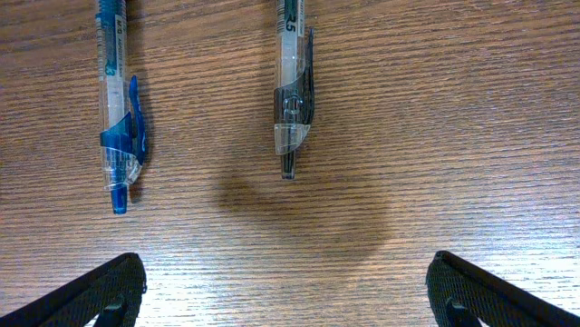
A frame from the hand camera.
**Question:** Is the blue pen at (123, 145) higher or lower than the gripper's aim point in the wrist camera, and by what distance? No need to be exact.
**Answer:** Up: 1 inch.

**Question:** Before grasping the blue pen at (123, 145), should you move the gripper right? Write 1 for yes and 0 for no.
**Answer:** 0

